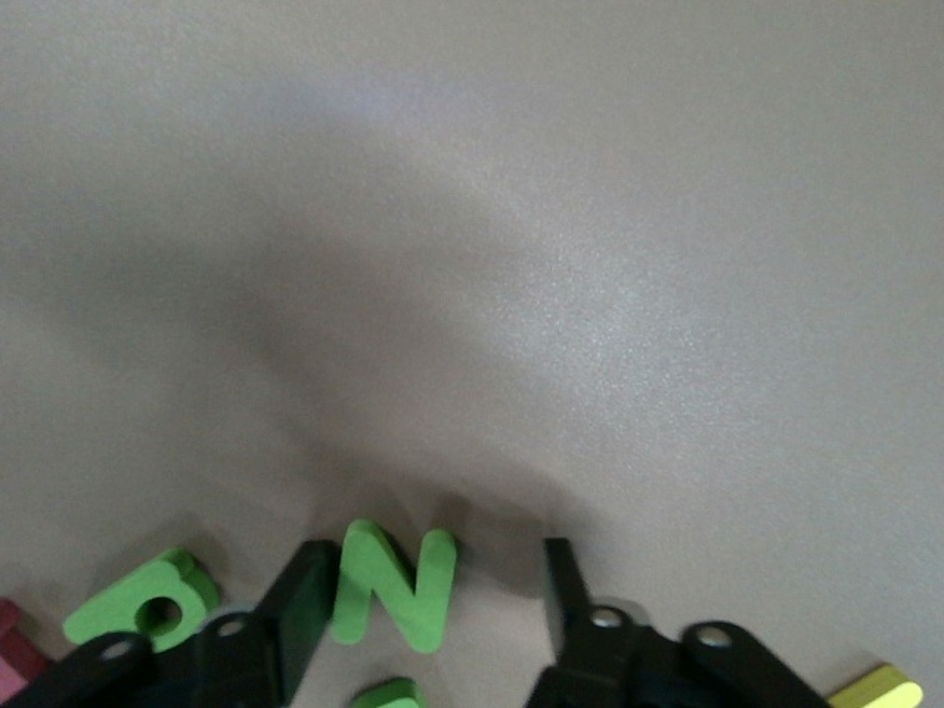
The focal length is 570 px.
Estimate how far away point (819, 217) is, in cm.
14.9
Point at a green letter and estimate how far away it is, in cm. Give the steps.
Pixel: (372, 568)
Opposite edges: (339, 579), (450, 594)
Size in the image = sqrt((450 - 339)^2 + (594 - 579)^2) = 112 px
Actual size ≈ 2.9 cm
Depth = focal length * actual size / size in the image = 570 * 2.9 / 112 = 14.8 cm
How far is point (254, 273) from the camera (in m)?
0.140
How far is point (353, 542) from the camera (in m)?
0.144
